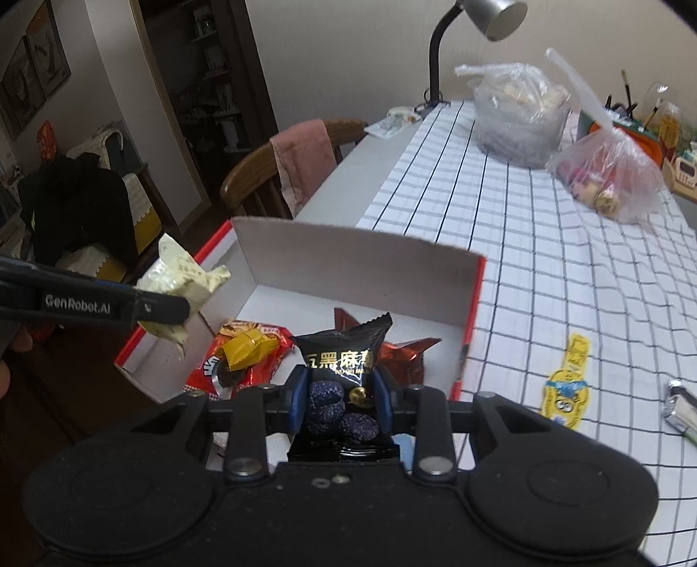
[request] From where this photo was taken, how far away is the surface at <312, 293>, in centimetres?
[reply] Roughly 39.5 cm.
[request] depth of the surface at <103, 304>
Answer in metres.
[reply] Roughly 0.117 m.
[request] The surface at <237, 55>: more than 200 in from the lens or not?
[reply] No.
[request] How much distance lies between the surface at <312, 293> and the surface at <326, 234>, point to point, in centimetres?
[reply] Roughly 9.8 cm.
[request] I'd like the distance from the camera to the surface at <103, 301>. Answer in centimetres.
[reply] Roughly 11.7 cm.
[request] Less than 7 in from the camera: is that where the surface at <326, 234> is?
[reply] No.
